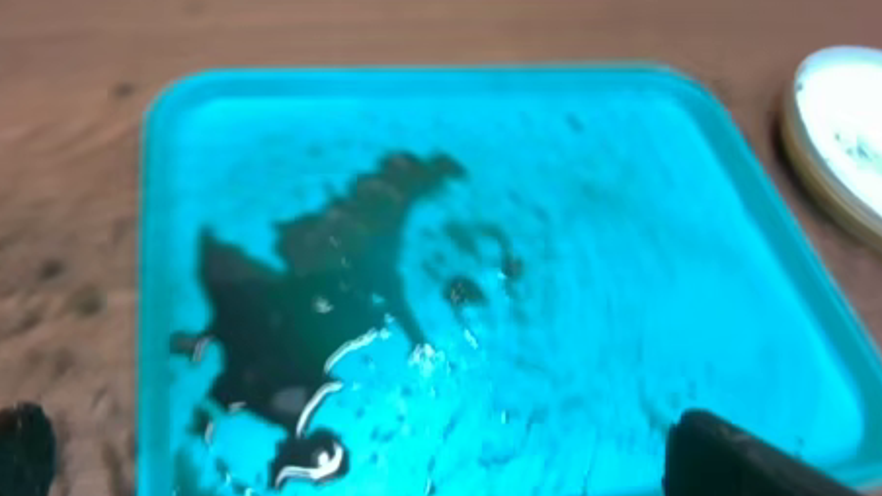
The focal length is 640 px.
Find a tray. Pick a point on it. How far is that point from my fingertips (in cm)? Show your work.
Where the fingertips would meet: at (352, 439), depth ≈ 9.5 cm
Tray: at (481, 268), depth ≈ 37.9 cm
Forward = object depth - fingertip depth = 37.9 - 9.5 = 28.4 cm
Right of the fingertips ≈ 7.4 cm
Down from the fingertips ≈ -0.2 cm
Total distance = sqrt(forward^2 + right^2 + down^2) = sqrt(28.4^2 + 7.4^2 + (-0.2)^2) = 29.3 cm
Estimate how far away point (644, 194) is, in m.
0.431
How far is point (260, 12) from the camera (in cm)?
48.8
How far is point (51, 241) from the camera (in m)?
0.355
